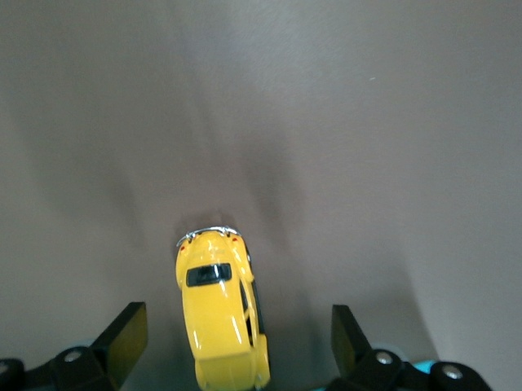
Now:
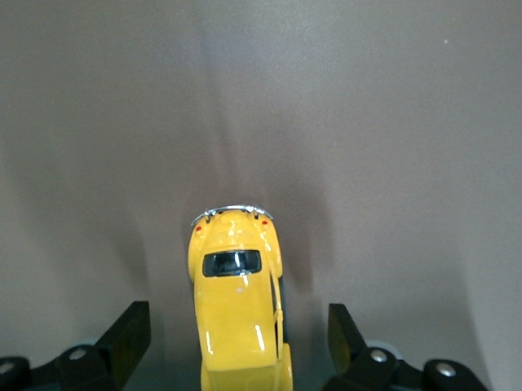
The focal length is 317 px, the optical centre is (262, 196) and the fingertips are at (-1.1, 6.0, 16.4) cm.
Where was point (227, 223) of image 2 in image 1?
[204, 242]
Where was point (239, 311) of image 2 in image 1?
[218, 312]
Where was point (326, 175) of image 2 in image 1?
[287, 192]
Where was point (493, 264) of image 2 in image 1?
[429, 256]
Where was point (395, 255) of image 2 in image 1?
[348, 255]
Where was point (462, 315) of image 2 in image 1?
[408, 301]
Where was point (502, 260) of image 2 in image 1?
[436, 252]
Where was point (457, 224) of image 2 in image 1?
[396, 225]
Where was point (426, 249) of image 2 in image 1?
[373, 248]
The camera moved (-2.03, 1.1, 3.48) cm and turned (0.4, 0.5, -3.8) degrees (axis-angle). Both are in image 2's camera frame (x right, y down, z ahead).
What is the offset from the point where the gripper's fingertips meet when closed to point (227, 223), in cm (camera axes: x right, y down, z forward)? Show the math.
Same point in image 1: (204, 242)
Lens distortion: small
With the camera's turn undone = (204, 242) rotated by (-0.4, -0.5, 3.8) degrees = (198, 240)
Parallax in x = 198 − 227 = -29 px
Pixels from centre = 198 − 262 = -64 px
Depth = (focal length × move right − pixels from centre × move ahead) / parallax = (317 × (-2.03) − (-64) × 3.48) / (-29) = (-643.51 − (-222.72)) / (-29) = -420.79 / (-29) = 14.5 cm
Right of the camera = (x − centre x) × depth / focal length = (227 − 262) × 14.5 / 317 = -1.6 cm
Down from the camera = (y − centre y) × depth / focal length = (223 − 196) × 14.5 / 317 = 1.2 cm
From the fingertips = (right, down, depth) − fingertips = (-1.6, 1.2, 14.5) − (-1.1, 6.0, 16.4) = (-0.5, -4.8, -1.9) cm
Between the fingers? no
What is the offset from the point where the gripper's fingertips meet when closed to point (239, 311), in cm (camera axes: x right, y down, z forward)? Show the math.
Same point in image 1: (218, 312)
Lens distortion: small
With the camera's turn undone = (218, 312) rotated by (-0.4, -0.5, 3.8) degrees = (207, 311)
Parallax in x = 207 − 239 = -32 px
Pixels from centre = 207 − 262 = -55 px
Depth = (focal length × move right − pixels from centre × move ahead) / parallax = (317 × (-2.03) − (-55) × 3.48) / (-32) = (-643.51 − (-191.4)) / (-32) = -452.11 / (-32) = 14.1 cm
Right of the camera = (x − centre x) × depth / focal length = (239 − 262) × 14.1 / 317 = -1.0 cm
Down from the camera = (y − centre y) × depth / focal length = (311 − 196) × 14.1 / 317 = 5.1 cm
From the fingertips = (right, down, depth) − fingertips = (-1.0, 5.1, 14.1) − (-1.1, 6.0, 16.4) = (0.1, -0.9, -2.3) cm
Between the fingers? maybe
